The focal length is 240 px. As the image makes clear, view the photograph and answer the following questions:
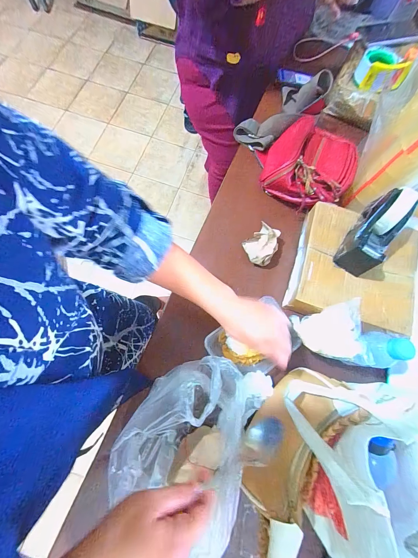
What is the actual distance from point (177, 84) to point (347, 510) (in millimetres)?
2250

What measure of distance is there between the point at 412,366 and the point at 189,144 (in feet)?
5.238

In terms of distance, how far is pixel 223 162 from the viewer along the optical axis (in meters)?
0.962

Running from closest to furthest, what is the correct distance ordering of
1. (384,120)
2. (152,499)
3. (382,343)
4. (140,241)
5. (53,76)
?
1. (152,499)
2. (140,241)
3. (382,343)
4. (384,120)
5. (53,76)

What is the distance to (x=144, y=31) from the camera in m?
1.699

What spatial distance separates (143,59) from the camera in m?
1.688

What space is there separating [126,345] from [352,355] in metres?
0.466

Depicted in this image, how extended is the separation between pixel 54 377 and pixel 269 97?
0.861 meters

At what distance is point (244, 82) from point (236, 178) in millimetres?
557

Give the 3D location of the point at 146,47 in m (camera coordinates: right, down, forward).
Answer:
(-0.451, -1.659, 1.683)

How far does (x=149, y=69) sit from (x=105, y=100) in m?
0.401

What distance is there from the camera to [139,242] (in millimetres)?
286

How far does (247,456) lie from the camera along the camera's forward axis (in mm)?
262

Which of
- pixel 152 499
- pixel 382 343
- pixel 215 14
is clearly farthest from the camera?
pixel 215 14

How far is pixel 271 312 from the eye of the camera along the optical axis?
1.175ft

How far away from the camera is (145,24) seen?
1661 mm

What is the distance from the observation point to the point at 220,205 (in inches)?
23.21

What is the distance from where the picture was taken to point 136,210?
294 millimetres

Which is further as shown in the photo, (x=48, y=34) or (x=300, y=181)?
(x=48, y=34)

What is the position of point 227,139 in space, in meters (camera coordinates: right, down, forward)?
(0.067, -0.518, 0.872)

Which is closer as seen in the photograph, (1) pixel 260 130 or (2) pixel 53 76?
(1) pixel 260 130

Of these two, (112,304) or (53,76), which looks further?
(53,76)

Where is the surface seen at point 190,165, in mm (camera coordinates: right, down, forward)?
(-118, -735, 1517)
